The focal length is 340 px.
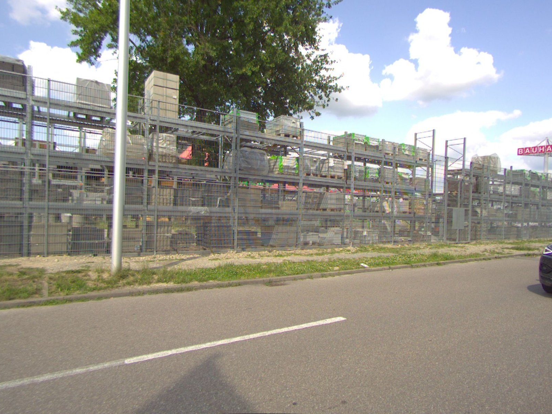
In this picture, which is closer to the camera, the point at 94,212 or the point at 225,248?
the point at 94,212

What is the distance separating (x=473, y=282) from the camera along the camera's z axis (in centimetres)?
769

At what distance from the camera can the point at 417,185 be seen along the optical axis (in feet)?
53.2

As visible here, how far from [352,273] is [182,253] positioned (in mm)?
4683

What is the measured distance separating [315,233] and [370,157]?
16.9ft

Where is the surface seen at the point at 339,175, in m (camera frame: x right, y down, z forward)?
(2.57, -1.21, 13.80)

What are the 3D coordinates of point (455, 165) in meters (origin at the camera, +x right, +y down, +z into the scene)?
(9.15, -2.03, 17.60)

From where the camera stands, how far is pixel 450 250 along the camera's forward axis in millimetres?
12585

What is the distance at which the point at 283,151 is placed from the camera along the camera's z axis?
13692mm

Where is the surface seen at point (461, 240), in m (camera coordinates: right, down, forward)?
(9.46, 1.66, 17.61)

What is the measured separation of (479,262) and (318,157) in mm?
6600

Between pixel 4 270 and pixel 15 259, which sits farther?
pixel 15 259

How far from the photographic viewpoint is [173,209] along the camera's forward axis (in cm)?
999

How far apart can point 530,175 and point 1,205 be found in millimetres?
27329

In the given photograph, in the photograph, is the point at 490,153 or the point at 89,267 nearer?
the point at 89,267

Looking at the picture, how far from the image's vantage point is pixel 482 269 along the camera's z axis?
9.70 m

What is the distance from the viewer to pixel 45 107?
7.66 m

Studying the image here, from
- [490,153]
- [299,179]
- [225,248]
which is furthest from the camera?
[490,153]

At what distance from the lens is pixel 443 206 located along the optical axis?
56.3ft

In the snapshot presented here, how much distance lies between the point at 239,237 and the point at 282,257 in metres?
2.11

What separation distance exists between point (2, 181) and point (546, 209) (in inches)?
1187

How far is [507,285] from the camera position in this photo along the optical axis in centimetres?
749

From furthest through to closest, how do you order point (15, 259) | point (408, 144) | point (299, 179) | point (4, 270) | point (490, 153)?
1. point (490, 153)
2. point (408, 144)
3. point (299, 179)
4. point (15, 259)
5. point (4, 270)
